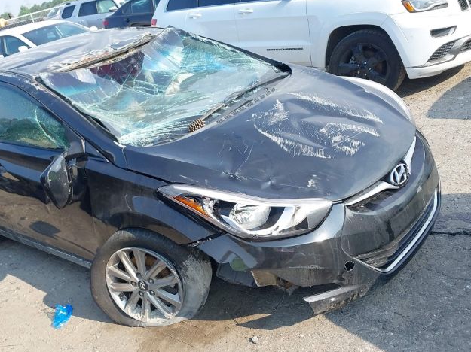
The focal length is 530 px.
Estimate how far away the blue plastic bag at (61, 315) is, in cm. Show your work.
Edges: (58, 304), (58, 329)
Physical size: about 17.1 cm
Size in pixels = 329 - 304 = 25 px
Distance from the camera = focal length * physical size / size in pixels = 530 * 17.1 / 25 = 362.5 cm
